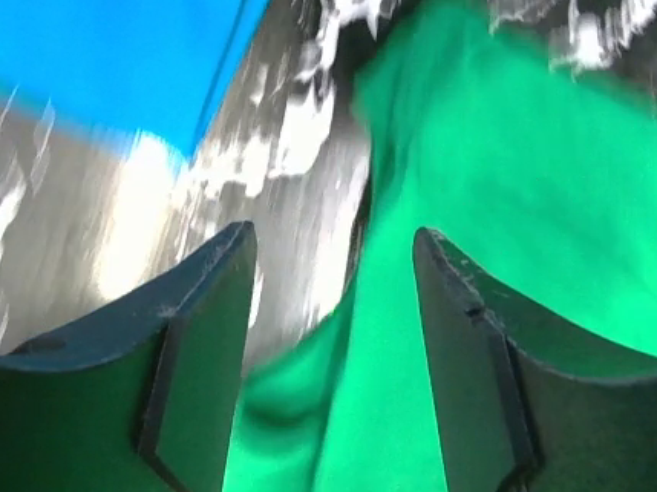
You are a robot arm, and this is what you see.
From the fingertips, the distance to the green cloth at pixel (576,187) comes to 113 mm.
